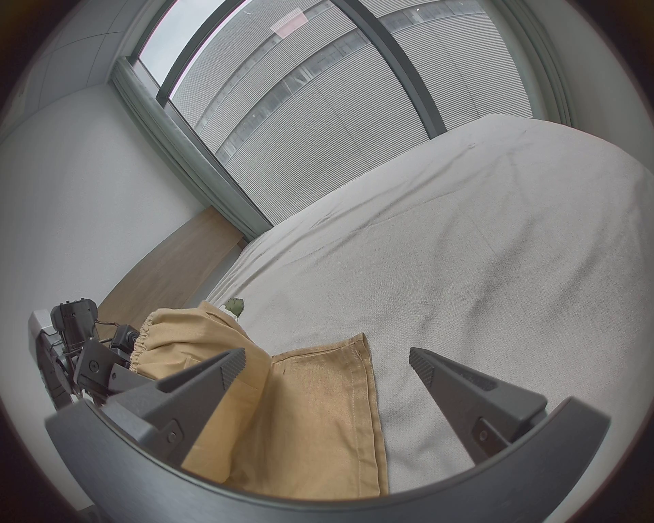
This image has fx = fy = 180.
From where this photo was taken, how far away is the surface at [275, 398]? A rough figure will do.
Somewhere near 21 cm.

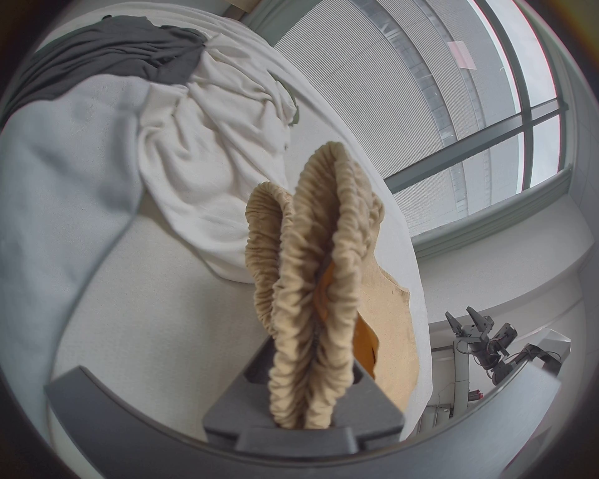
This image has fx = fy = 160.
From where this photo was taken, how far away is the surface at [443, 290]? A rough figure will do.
Somewhere near 137 cm.

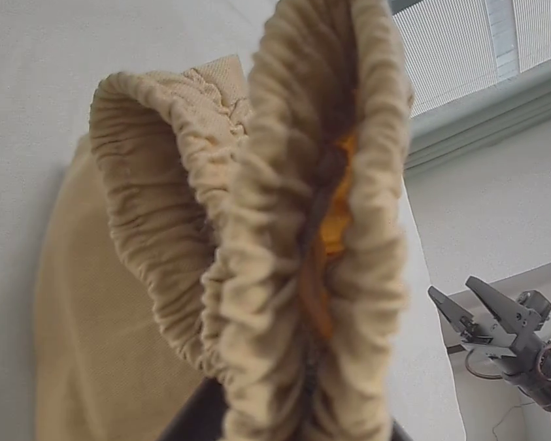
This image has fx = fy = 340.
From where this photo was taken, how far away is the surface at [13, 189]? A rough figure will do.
Somewhere near 14 cm.

